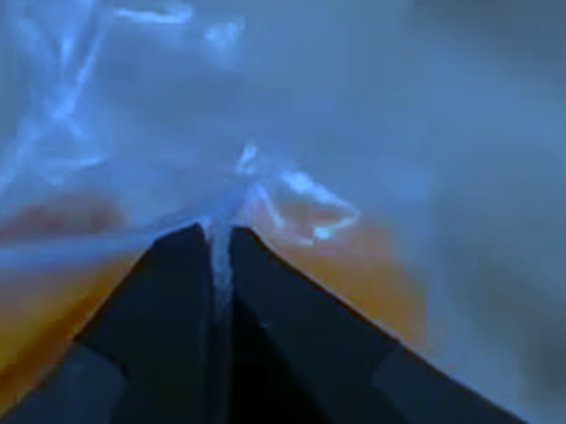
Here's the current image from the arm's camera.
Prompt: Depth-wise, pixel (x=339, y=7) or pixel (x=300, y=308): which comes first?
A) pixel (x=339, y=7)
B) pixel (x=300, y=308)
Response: B

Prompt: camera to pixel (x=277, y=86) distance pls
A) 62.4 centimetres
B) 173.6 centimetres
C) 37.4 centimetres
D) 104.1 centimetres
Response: C

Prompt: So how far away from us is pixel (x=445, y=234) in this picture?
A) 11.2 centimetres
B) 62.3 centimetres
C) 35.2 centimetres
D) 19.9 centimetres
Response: C

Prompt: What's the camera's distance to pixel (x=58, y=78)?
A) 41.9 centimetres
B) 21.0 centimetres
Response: A

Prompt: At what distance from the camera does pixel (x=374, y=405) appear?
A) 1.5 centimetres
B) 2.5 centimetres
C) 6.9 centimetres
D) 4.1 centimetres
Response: C

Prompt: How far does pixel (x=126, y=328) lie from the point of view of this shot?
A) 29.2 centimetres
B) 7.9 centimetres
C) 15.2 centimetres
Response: B

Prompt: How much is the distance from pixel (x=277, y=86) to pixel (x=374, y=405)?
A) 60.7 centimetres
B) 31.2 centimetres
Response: B

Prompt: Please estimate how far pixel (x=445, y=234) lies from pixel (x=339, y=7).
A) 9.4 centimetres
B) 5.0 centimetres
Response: A

